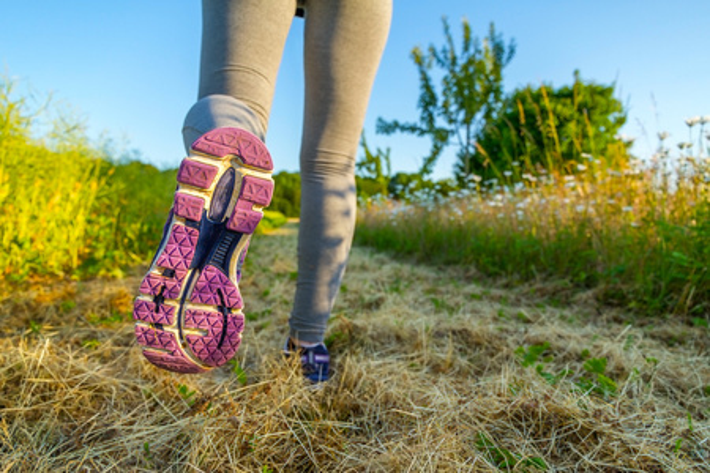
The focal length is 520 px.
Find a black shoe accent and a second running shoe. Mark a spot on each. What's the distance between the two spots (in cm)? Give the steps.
Black shoe accent: pixel (221, 196), depth: about 53.6 cm
Second running shoe: pixel (205, 254), depth: about 54.2 cm
Offset across the image: about 6.3 cm
Depth offset = 54.2 - 53.6 = 0.6 cm
Total distance = sqrt(offset across the image^2 + depth offset^2) = sqrt(6.3^2 + 0.6^2) = 6.3 cm
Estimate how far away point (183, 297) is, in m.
0.528
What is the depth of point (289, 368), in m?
0.725
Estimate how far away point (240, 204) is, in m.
0.534
